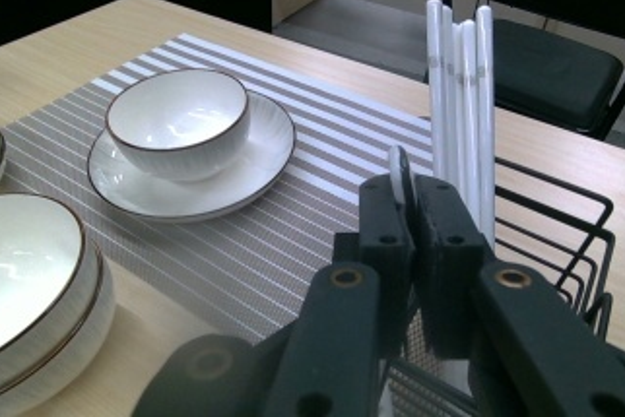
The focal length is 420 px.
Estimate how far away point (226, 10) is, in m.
1.643
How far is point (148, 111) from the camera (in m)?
0.377
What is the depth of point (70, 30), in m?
0.587
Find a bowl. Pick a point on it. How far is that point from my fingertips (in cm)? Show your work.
Where the fingertips would meet: at (399, 207), depth ≈ 11.2 cm
Bowl: at (179, 113), depth ≈ 38.9 cm
Ahead = object depth - fingertip depth = 38.9 - 11.2 = 27.7 cm
Right of the fingertips ≈ -18.1 cm
Down from the fingertips ≈ -7.1 cm
Straight-line distance = √(ahead² + right² + down²) = √(27.7² + (-18.1)² + (-7.1)²) = 33.8 cm
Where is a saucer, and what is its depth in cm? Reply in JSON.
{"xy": [156, 198], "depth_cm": 37.1}
